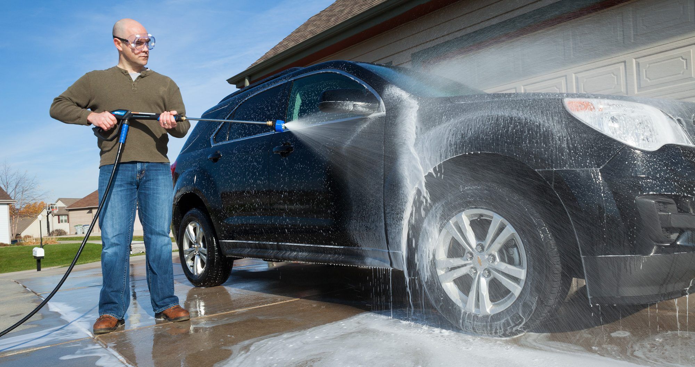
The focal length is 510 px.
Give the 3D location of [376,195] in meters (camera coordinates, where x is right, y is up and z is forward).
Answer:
(0.18, -0.07, 3.15)

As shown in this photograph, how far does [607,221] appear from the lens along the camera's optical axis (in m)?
2.27

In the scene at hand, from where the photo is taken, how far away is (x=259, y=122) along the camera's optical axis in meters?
3.73

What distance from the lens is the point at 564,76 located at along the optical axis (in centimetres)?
619

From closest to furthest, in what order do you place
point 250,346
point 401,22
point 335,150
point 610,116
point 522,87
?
point 610,116, point 250,346, point 335,150, point 522,87, point 401,22

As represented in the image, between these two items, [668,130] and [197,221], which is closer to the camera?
[668,130]

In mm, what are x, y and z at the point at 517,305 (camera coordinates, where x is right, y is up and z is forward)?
(819, -588, 2482)

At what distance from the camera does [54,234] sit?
208ft

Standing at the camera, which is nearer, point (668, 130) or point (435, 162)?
point (668, 130)

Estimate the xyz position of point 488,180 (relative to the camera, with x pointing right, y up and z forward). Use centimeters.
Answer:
(73, 1, 268)

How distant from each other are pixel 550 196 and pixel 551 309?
1.74ft

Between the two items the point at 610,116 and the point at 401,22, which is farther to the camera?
the point at 401,22

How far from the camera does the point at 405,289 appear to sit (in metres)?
4.25

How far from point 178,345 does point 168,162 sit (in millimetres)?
1358

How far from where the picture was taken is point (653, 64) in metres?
5.45

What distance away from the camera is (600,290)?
7.51 feet

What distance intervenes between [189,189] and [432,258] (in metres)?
2.92

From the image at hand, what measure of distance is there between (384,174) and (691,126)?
1582 millimetres

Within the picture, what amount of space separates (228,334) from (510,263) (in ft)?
5.56

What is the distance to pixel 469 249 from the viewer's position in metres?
2.70

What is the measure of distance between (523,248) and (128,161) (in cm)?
255

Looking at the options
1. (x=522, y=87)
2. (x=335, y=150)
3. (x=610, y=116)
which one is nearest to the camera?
(x=610, y=116)

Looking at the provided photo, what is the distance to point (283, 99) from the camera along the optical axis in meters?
4.16
